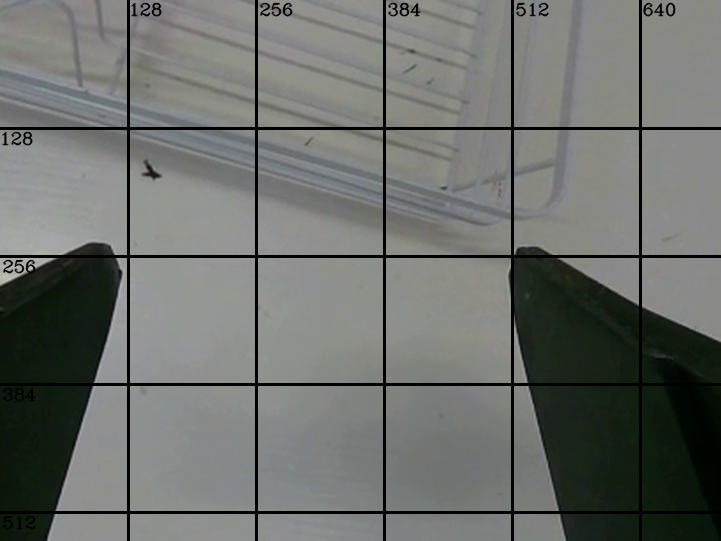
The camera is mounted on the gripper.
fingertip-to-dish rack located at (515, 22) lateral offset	right: 12 cm
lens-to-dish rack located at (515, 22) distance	45 cm
